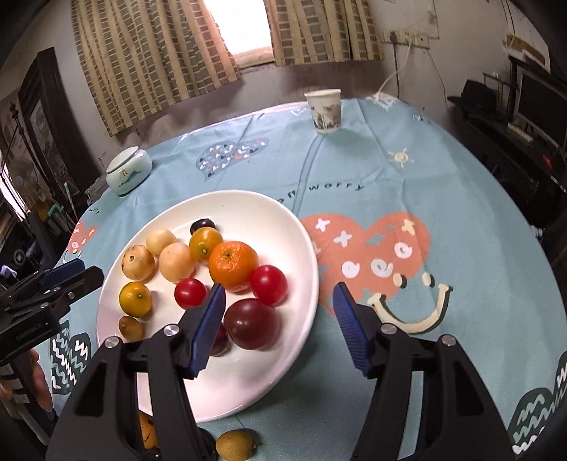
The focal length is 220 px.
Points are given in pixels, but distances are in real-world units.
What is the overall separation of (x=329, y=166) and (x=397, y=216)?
135 mm

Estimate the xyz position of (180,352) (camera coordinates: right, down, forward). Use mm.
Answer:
(-37, 44, 65)

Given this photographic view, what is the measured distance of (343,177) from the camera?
283 millimetres

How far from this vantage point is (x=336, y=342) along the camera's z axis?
15.1 centimetres

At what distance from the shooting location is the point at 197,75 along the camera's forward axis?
0.750 meters

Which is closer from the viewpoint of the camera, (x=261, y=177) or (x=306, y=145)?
(x=261, y=177)

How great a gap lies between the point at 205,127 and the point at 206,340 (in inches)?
26.10

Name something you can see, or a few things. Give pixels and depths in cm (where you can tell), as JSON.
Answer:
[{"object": "yellow-green citrus", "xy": [135, 299], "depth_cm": 17.6}, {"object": "small yellowish fruit", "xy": [235, 444]}, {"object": "dark red plum", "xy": [252, 323], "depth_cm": 13.8}, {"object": "orange mandarin", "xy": [233, 265], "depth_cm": 17.5}, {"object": "white plate", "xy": [248, 220], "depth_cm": 24.5}]

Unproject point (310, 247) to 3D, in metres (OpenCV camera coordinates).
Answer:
(0.024, 0.013, 0.177)

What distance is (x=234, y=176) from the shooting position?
13.98 inches

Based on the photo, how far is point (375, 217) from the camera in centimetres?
22.1

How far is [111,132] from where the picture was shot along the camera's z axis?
3.061 ft

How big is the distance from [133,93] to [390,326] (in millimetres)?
1370

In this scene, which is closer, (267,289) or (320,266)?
(267,289)

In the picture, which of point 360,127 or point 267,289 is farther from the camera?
point 360,127

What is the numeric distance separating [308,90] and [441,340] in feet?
3.602

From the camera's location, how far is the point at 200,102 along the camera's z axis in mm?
938

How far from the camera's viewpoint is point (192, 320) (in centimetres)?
8.3
